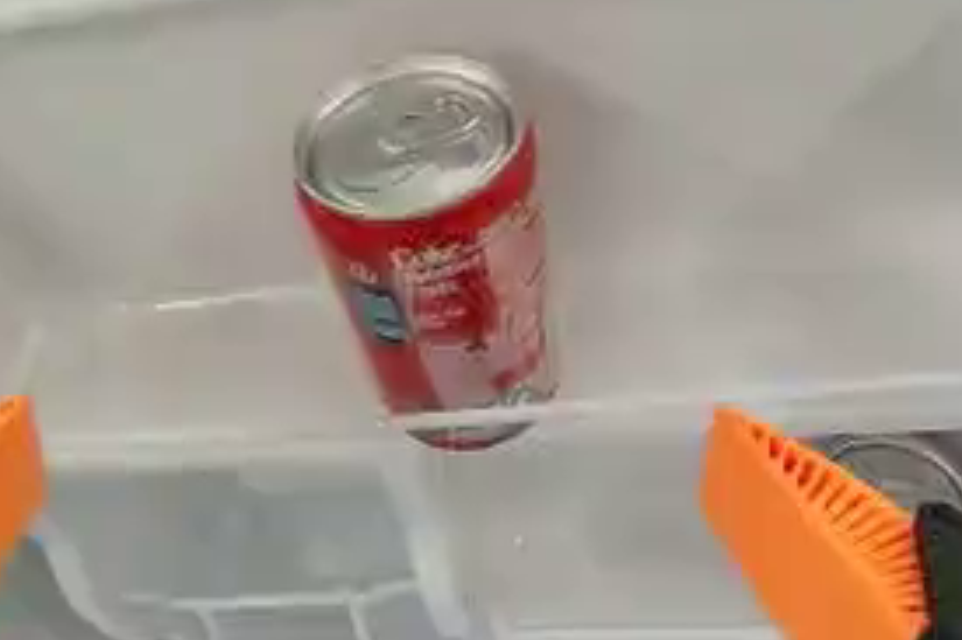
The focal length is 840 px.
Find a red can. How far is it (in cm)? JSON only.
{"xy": [414, 162], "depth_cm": 18.5}
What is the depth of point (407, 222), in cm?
17.6
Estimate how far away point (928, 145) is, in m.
0.233
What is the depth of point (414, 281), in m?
0.186
